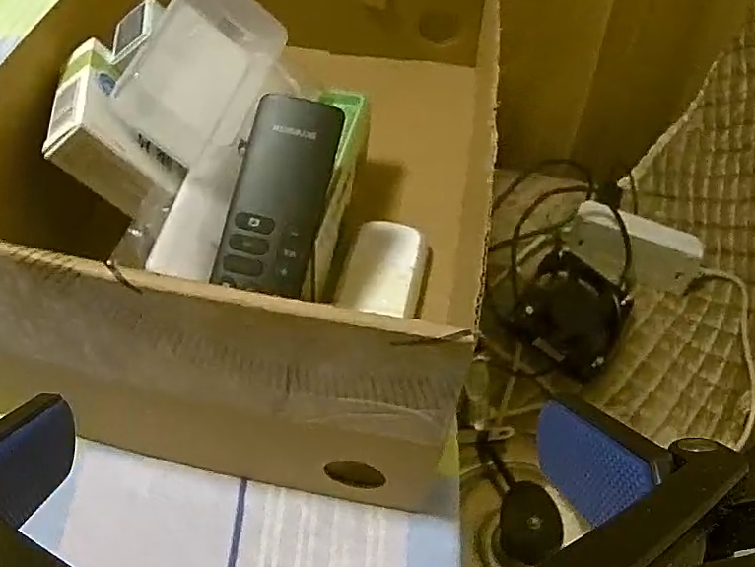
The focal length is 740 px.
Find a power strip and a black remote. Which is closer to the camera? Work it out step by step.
Power strip: at (665, 258), depth ≈ 74.2 cm
Black remote: at (288, 170), depth ≈ 31.8 cm
Depths: 31.8 < 74.2
Closer: black remote
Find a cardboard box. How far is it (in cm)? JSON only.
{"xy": [314, 396], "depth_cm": 23.6}
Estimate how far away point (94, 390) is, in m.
0.28
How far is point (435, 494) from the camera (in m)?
0.29
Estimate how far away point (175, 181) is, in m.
0.34
